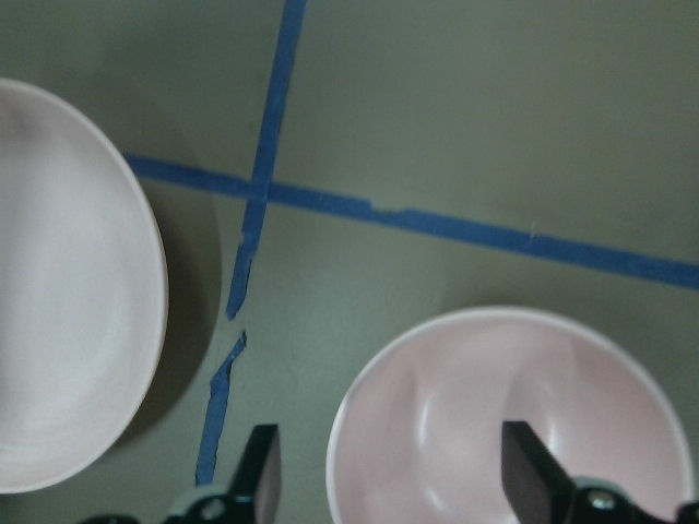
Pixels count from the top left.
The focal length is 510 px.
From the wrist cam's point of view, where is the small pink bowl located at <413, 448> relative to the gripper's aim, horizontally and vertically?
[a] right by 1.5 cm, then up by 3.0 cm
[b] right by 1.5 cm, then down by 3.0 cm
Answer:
b
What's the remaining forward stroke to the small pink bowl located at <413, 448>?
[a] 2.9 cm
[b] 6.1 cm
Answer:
b
